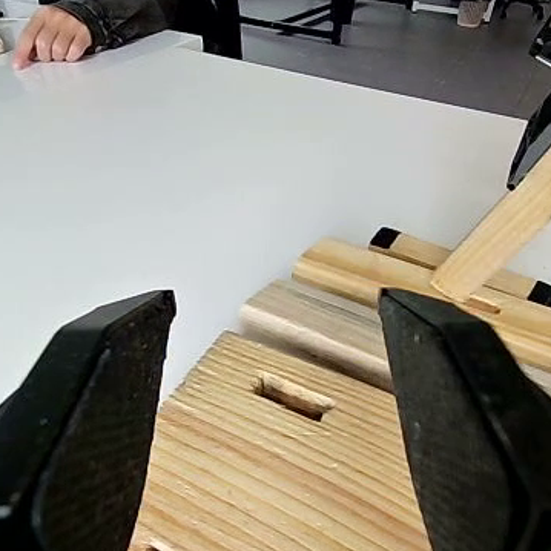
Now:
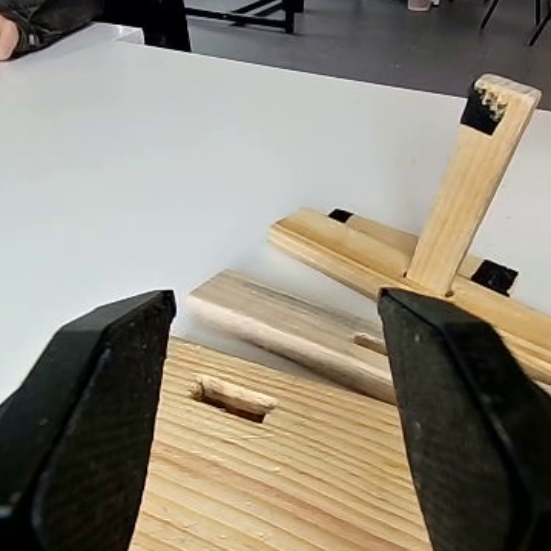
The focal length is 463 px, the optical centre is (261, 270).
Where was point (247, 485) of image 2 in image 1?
[306, 478]
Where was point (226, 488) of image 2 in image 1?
[286, 479]
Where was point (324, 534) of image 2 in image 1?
[379, 531]
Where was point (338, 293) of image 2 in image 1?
hidden
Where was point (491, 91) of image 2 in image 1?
moved
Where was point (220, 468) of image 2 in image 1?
[280, 460]
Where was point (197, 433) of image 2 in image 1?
[259, 425]
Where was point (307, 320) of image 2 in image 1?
[362, 328]
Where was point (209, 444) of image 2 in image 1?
[270, 436]
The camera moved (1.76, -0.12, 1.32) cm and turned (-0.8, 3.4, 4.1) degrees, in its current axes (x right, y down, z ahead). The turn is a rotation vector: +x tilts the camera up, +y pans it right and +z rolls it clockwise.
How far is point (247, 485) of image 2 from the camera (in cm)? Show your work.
Match in image 1: (306, 478)
Lens distortion: small
With the camera's turn undone = (306, 478) rotated by (0.8, -3.4, -4.1) degrees = (293, 467)
Shift in x = 293 - 247 = 46 px
Pixels from centre = 293 - 261 = 32 px
Depth = (focal length * move right - pixels from centre * move ahead) / shift = (463 * 1.76 - 32 * 1.32) / 46 = (814.88 - 42.24) / 46 = 772.64 / 46 = 16.8 cm
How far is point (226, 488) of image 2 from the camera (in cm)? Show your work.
Match in image 1: (286, 479)
Lens distortion: small
With the camera's turn undone = (286, 479) rotated by (0.8, -3.4, -4.1) degrees = (273, 469)
Shift in x = 273 - 226 = 47 px
Pixels from centre = 273 - 261 = 12 px
Depth = (focal length * move right - pixels from centre * move ahead) / shift = (463 * 1.76 - 12 * 1.32) / 47 = (814.88 - 15.84) / 47 = 799.04 / 47 = 17.0 cm
